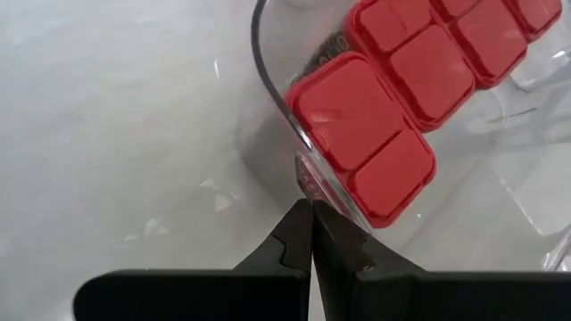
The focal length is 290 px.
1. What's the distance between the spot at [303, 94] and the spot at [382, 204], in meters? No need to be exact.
around 0.05 m
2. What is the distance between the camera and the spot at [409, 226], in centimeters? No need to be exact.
around 22 cm
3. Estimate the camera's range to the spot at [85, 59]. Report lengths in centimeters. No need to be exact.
around 16 cm
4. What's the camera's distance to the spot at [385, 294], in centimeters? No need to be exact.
around 5 cm
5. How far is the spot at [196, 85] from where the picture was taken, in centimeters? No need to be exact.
around 18 cm
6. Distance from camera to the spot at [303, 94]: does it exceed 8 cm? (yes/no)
yes
